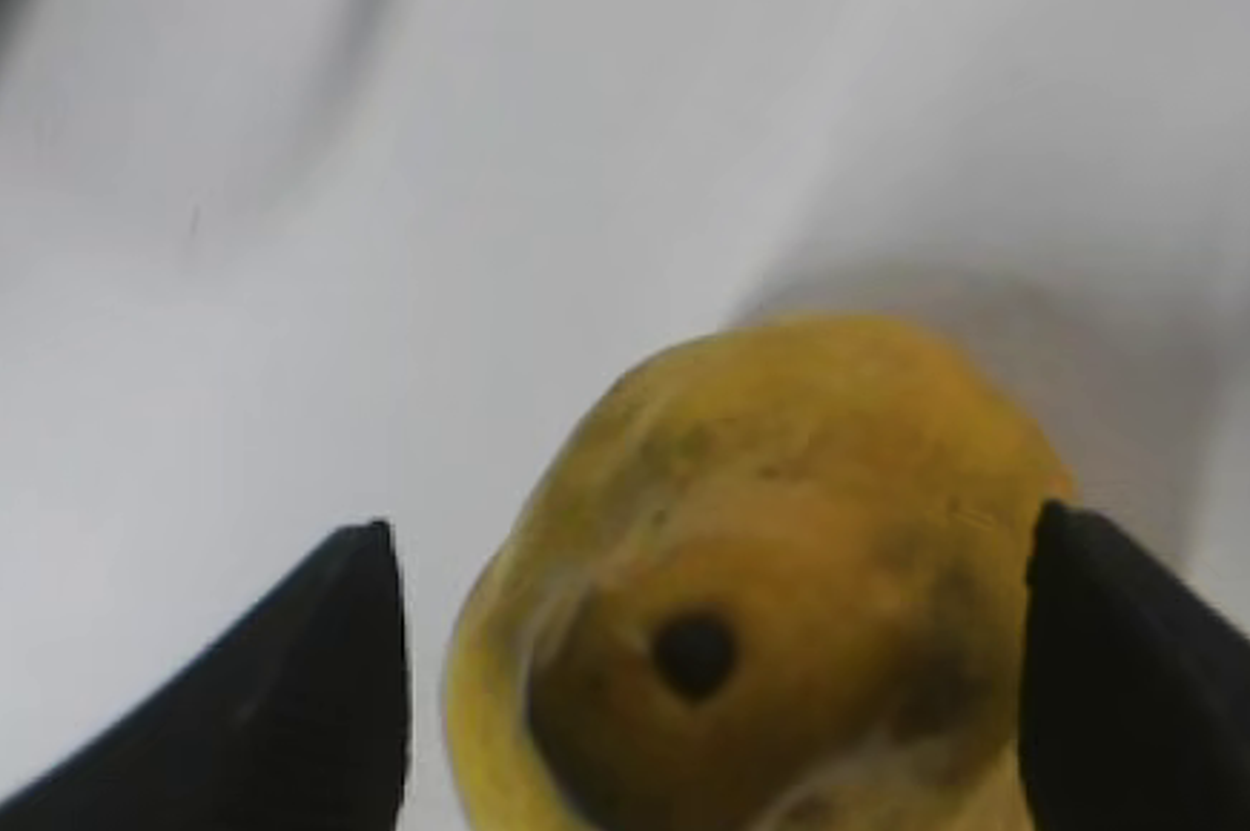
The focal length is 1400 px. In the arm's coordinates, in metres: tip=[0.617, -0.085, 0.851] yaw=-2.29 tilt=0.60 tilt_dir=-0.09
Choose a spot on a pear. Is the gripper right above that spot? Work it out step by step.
Pear: at (758, 692)
Where the gripper would land: (709, 615)
Gap right in the image ~ 0.011 m
Gap up in the image ~ -0.001 m
Image right, in the arm's axes = (cos(yaw), sin(yaw)) = (cos(-2.29), sin(-2.29)) = (-0.659, -0.752)
Image up, in the arm's axes = (-sin(yaw), cos(yaw)) = (0.752, -0.659)
Move = gap right * image right + gap up * image up = 0.011 * (-0.659, -0.752) + (-0.001) * (0.752, -0.659) = (-0.008, -0.008) m
New position = tip + move = (0.617, -0.085) + (-0.008, -0.008) = (0.609, -0.093) m
Distance to move = sqrt((-0.008)**2 + (-0.008)**2) = 0.011 m
Lined up (within 0.02 m)? 0.011 < 0.02, so yes
